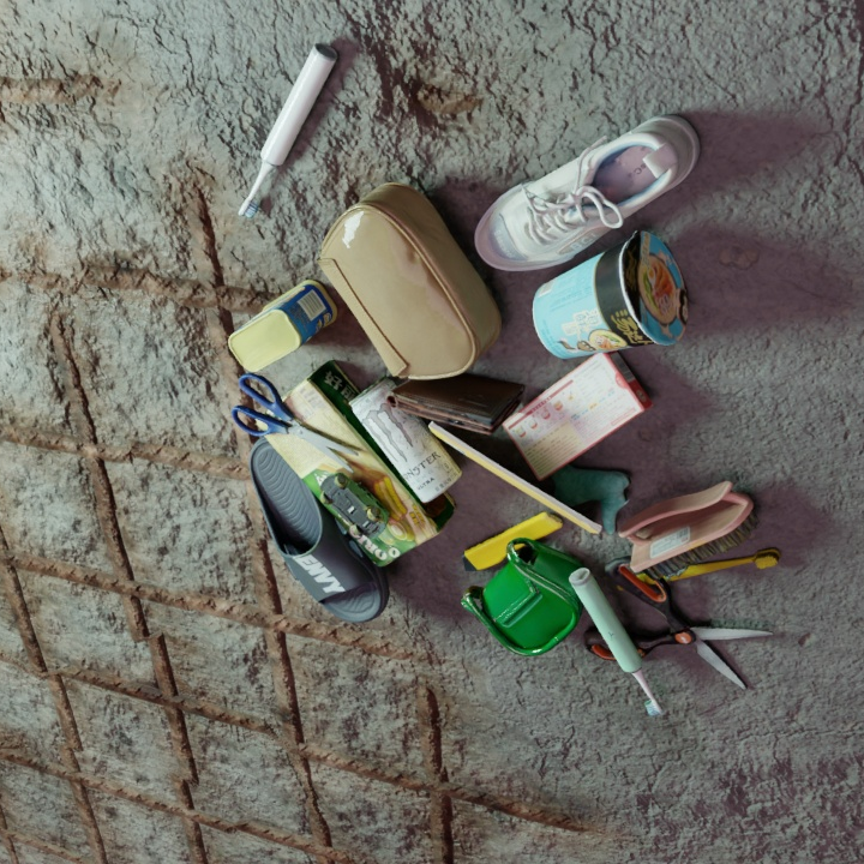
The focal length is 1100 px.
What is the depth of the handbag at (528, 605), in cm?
129.4
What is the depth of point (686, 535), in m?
1.13
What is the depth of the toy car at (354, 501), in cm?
127.8
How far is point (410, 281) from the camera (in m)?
1.10
